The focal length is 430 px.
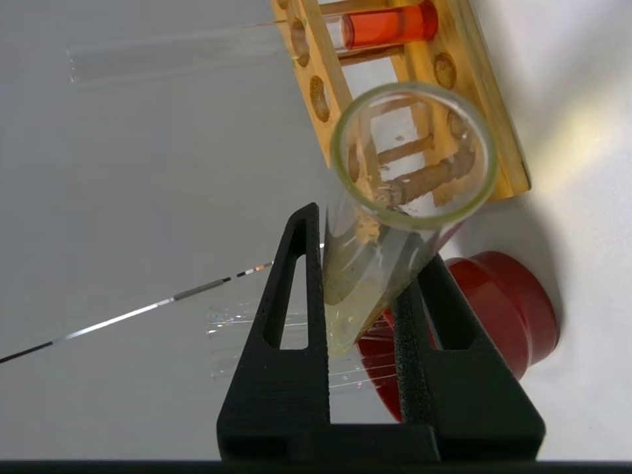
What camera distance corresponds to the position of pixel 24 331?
352 millimetres

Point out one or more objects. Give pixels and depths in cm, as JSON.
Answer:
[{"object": "cup", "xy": [503, 315], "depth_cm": 21.8}]

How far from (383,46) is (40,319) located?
34.4 centimetres

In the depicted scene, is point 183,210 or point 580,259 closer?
point 580,259

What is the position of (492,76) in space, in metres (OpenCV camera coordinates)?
(0.088, -0.080, 0.210)

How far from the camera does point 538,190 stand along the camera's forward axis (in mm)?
210

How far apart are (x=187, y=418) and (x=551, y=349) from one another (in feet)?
0.99

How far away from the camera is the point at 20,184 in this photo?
354 millimetres

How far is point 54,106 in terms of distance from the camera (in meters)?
0.36

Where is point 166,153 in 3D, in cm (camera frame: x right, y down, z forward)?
(-13.5, -7.6, 38.3)

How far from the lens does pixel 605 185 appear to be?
17.6cm

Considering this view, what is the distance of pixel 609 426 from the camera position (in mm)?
219

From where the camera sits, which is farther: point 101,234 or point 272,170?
point 272,170

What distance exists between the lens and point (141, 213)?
376 millimetres

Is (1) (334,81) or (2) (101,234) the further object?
(2) (101,234)

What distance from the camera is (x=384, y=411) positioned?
42.4cm

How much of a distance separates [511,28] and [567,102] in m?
0.04
